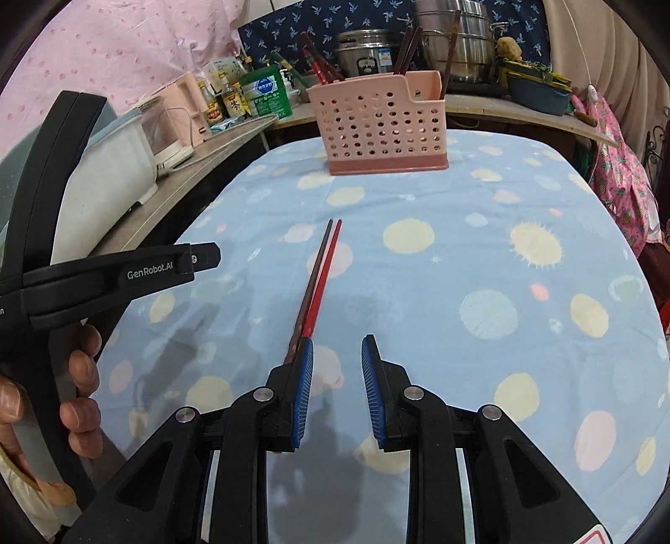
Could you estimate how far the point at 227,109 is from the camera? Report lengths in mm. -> About 828 millimeters.
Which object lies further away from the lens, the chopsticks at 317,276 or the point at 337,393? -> The chopsticks at 317,276.
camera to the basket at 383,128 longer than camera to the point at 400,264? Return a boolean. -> True
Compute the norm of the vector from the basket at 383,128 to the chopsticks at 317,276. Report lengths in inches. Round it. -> About 9 inches.
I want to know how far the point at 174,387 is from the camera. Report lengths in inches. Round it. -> About 8 inches.
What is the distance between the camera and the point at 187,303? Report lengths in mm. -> About 265 millimeters.
